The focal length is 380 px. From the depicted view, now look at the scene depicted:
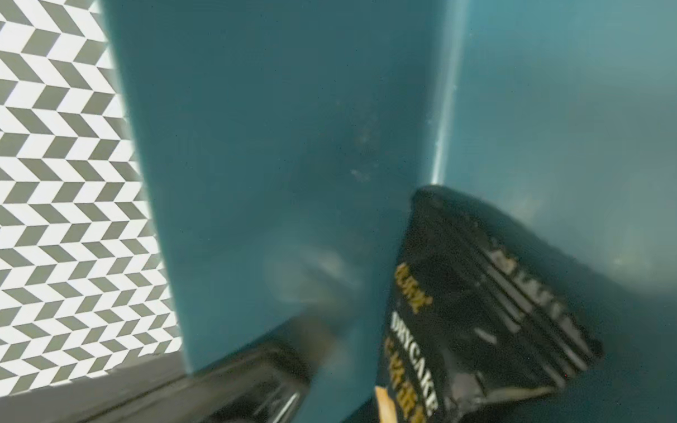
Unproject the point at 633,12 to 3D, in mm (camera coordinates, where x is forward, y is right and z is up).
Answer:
(49, 39, 24)

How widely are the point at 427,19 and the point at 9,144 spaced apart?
61.0 centimetres

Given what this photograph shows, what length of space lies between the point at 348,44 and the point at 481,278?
0.159 ft

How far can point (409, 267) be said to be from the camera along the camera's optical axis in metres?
0.089

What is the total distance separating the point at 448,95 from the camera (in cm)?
8.0

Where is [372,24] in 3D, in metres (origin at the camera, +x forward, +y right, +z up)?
(0.065, 0.006, 0.028)

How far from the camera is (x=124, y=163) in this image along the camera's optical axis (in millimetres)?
583

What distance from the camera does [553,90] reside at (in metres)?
0.059

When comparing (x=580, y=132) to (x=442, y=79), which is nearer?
(x=580, y=132)

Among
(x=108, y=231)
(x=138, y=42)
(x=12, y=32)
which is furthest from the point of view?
(x=108, y=231)

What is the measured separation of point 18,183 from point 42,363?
25.7 cm

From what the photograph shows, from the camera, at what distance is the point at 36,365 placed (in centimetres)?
59.6

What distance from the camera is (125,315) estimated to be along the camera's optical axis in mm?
638

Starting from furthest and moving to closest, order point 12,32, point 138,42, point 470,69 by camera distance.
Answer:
point 12,32
point 470,69
point 138,42

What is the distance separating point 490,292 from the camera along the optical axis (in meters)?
0.073

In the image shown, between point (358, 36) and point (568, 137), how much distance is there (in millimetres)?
37

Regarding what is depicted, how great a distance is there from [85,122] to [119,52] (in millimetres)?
586

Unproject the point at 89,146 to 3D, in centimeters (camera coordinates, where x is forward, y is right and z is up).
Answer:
(55.9, -32.7, 7.5)

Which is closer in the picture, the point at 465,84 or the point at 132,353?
the point at 465,84

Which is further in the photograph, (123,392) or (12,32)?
(12,32)

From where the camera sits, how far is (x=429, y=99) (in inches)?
3.16

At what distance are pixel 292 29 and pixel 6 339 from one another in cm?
71.4

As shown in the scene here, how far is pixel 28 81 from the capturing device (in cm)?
50.6
